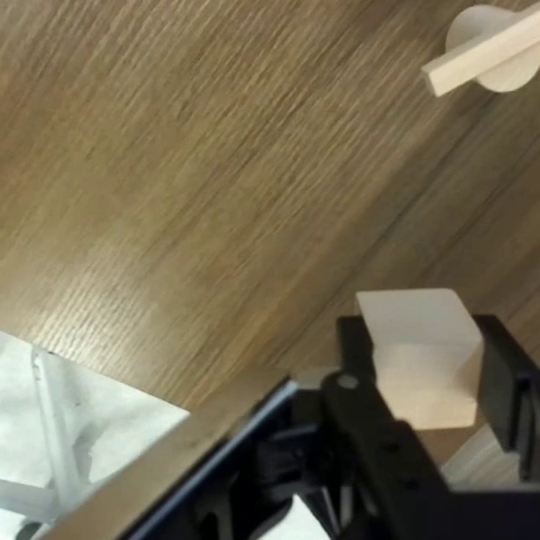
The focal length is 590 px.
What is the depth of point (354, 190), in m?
0.276
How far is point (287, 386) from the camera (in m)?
0.126
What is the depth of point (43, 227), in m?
0.260
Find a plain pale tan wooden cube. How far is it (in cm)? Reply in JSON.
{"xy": [426, 337], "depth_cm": 15.6}
